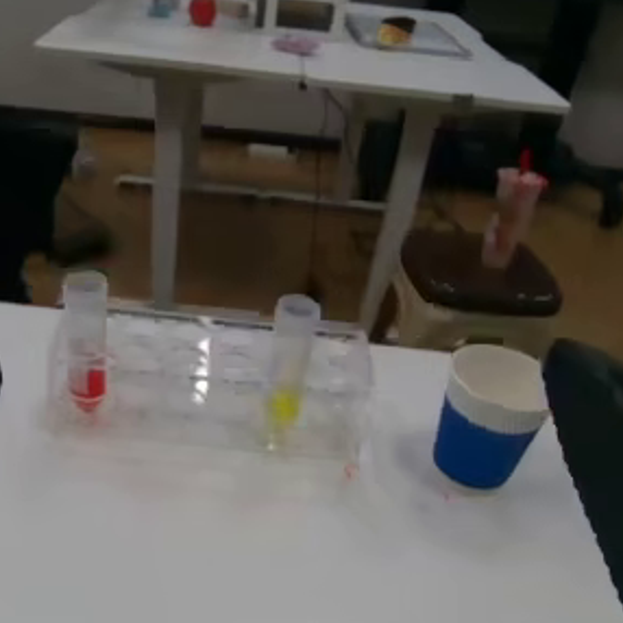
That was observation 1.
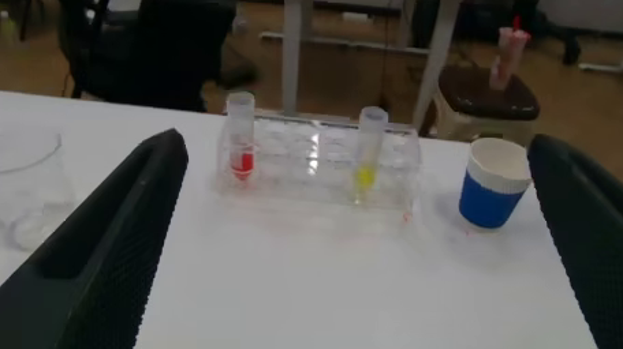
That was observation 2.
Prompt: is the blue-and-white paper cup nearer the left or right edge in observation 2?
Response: right

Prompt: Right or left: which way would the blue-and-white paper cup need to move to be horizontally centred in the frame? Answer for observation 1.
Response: left

